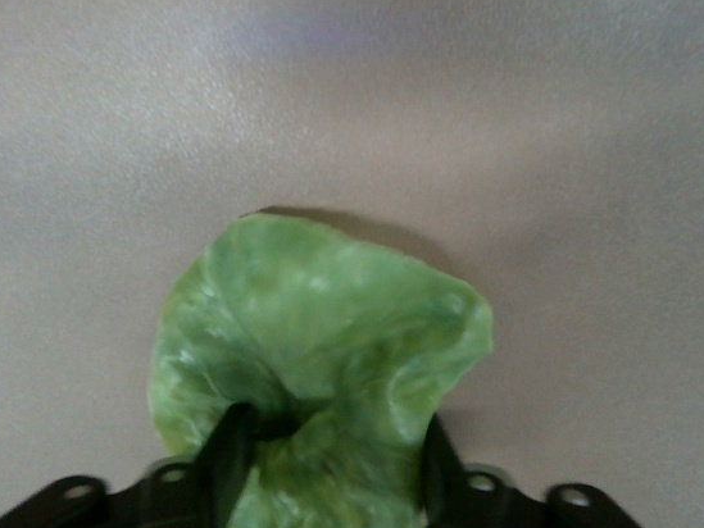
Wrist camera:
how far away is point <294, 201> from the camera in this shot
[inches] 4.8 inches
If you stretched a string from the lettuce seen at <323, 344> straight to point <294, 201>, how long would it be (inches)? 1.4 inches
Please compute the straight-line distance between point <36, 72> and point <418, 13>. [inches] 3.5 inches
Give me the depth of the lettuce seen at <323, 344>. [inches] 4.9 inches
